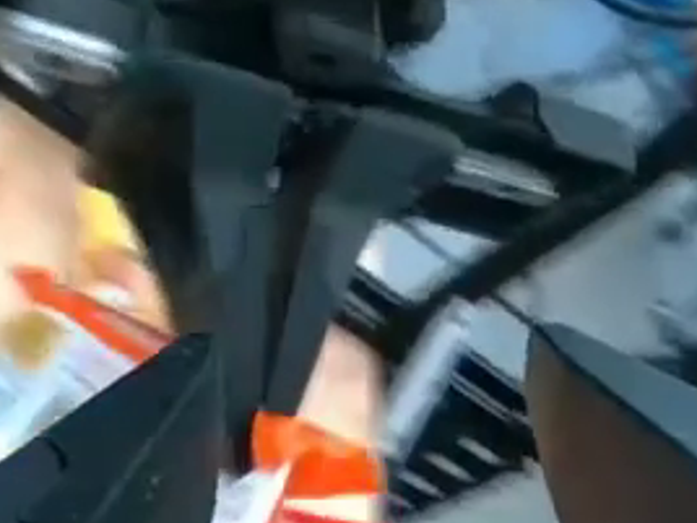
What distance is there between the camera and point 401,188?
0.601ft

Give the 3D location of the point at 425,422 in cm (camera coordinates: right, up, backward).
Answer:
(7.6, -16.2, -87.4)

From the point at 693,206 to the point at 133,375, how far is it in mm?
4879

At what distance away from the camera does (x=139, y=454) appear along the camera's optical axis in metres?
0.07

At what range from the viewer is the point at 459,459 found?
2.975 ft

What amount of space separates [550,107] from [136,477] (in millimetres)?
159

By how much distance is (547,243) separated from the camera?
71.5 centimetres

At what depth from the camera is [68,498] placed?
0.06 meters

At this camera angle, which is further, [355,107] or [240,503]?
[355,107]

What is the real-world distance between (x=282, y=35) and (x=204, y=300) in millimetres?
59

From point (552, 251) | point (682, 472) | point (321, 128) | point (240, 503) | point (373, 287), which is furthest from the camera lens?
point (373, 287)

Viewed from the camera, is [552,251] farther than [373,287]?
No

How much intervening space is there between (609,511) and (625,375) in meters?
0.01

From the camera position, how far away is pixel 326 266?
177mm

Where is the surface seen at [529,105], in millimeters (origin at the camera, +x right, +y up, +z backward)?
(43, 38, -205)

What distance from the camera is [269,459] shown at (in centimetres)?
16.1

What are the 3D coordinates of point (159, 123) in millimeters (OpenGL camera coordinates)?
(-38, 28, -168)

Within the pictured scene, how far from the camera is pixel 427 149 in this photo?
0.18 m

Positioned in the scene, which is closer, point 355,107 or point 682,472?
point 682,472

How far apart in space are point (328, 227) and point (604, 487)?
98 mm

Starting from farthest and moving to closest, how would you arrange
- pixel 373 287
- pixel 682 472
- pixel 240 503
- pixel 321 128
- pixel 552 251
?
pixel 373 287
pixel 552 251
pixel 321 128
pixel 240 503
pixel 682 472

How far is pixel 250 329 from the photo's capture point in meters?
0.17

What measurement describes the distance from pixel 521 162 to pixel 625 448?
15.0 centimetres
